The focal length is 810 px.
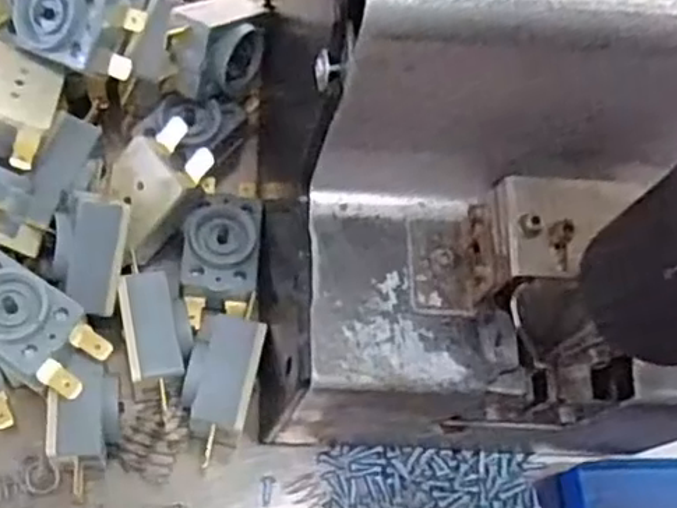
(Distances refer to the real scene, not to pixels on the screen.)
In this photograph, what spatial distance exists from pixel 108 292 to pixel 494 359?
4.77 inches

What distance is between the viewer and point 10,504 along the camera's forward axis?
0.786ft

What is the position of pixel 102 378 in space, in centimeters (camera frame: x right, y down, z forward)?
(-7.3, 3.8, 24.1)

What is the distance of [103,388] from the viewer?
240mm

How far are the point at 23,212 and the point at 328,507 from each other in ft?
0.449

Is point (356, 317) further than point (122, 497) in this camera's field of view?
No

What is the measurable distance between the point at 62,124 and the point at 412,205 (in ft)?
0.420

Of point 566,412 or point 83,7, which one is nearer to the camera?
point 566,412

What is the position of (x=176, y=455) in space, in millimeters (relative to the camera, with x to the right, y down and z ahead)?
(-54, 67, 259)

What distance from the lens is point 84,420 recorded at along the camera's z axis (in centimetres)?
23.5

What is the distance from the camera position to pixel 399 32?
0.570 feet

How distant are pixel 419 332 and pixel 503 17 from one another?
0.075m

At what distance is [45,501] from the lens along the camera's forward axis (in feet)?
0.795

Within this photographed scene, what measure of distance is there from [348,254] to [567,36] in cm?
7.0

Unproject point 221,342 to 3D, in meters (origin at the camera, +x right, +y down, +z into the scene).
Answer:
(-0.038, 0.028, 0.256)

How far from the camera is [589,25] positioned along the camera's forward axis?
0.179 metres

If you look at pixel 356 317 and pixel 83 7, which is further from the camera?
pixel 83 7

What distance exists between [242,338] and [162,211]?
5.0 cm

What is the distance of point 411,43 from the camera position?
0.582ft

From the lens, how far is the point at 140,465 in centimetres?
25.5

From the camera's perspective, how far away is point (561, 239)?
0.200 meters
